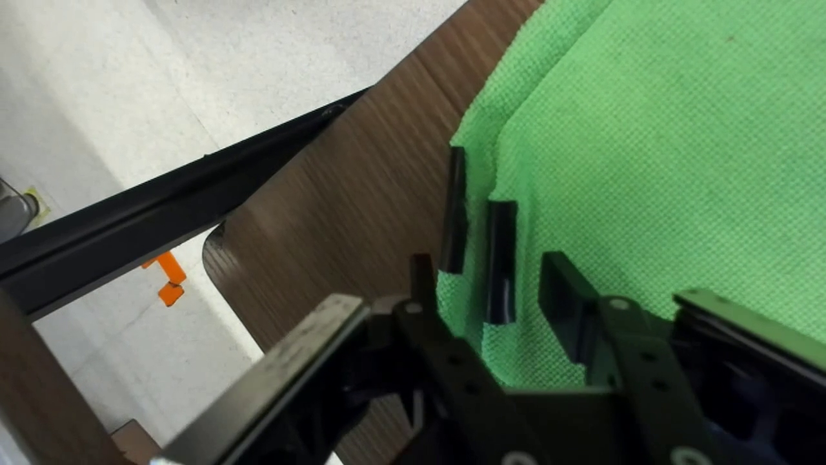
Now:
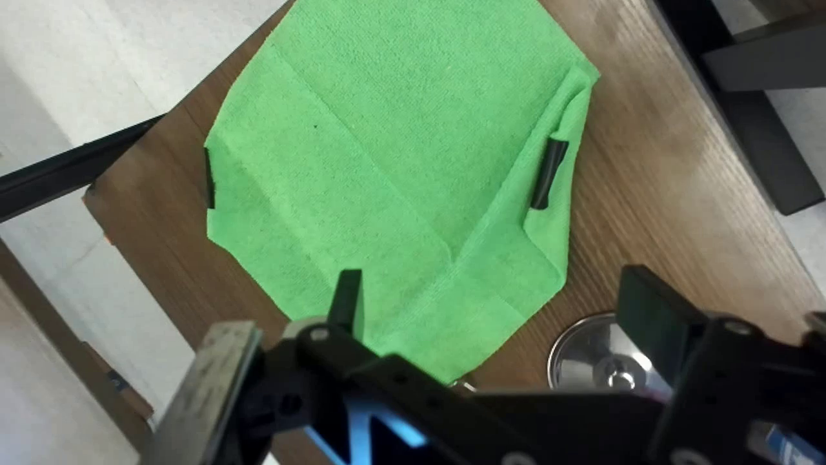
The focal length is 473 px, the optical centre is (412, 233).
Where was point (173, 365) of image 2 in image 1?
hidden
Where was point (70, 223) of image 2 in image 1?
[122, 283]
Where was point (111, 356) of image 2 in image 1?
[163, 434]
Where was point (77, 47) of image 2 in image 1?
[135, 86]
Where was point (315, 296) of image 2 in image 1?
hidden
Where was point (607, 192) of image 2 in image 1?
out of view
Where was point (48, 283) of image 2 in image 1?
[96, 352]
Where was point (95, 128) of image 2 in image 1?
[153, 175]
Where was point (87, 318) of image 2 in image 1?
[137, 390]
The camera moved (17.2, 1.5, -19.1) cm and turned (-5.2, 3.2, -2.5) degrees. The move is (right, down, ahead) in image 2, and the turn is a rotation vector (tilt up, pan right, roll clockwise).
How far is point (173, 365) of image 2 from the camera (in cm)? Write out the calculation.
Same point in image 1: hidden, so can't triangulate
Depth by eye ≈ 145.7 cm
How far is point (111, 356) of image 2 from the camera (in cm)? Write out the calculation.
Same point in image 1: (163, 434)
Lens distortion: small
Without the rotation = (163, 434) rotated by (5.2, -3.2, 2.5) degrees = (129, 379)
Parallax in y = 379 − 356 = 23 px
Pixels from centre = 379 − 233 = 146 px
Depth = (focal length × move down − pixels from centre × move ahead) ÷ parallax = (473 × 1.5 − 146 × (-19.1)) ÷ 23 = (709.5 − (-2788.6)) ÷ 23 = 3498.1 ÷ 23 = 152.1 cm
